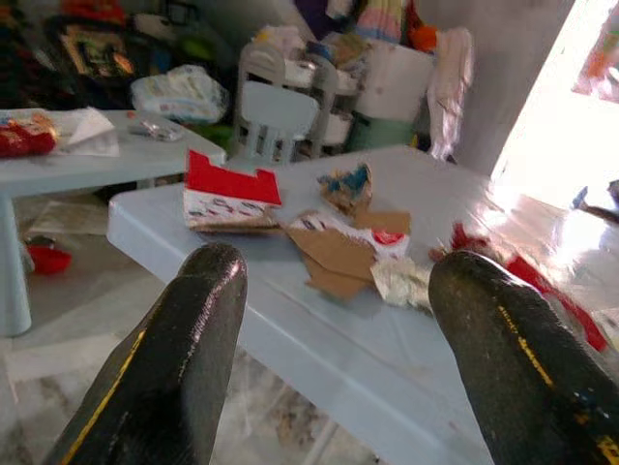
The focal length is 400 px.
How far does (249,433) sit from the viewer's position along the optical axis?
3.280ft

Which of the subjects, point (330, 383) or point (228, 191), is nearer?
point (330, 383)

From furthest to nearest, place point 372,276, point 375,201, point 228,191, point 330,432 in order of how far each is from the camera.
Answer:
point 330,432
point 375,201
point 228,191
point 372,276

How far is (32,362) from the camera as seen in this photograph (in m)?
1.024

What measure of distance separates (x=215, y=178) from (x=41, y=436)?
33.38 inches

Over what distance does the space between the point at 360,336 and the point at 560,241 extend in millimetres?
510

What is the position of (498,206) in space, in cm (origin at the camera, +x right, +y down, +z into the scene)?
(35.5, -3.8, 74.0)

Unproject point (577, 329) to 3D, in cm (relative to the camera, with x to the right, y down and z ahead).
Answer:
(24.7, 9.5, 36.0)

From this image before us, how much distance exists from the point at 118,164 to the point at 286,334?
3.376 ft

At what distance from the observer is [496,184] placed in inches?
34.73

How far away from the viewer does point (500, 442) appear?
71 millimetres

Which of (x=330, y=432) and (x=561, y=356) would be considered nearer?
(x=561, y=356)

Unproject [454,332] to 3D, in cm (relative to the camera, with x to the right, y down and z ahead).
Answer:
(3.4, 2.5, 9.3)

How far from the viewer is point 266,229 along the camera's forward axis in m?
0.377

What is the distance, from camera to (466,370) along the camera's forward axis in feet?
0.280

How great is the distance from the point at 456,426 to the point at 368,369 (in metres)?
0.065

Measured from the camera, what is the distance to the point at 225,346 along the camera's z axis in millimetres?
85

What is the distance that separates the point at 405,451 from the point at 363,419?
0.032m

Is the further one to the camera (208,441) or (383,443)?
(383,443)

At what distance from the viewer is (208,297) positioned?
7.4cm

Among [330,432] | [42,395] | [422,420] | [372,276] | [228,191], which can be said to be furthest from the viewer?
[42,395]

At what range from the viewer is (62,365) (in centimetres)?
103.8

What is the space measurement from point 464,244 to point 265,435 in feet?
2.710
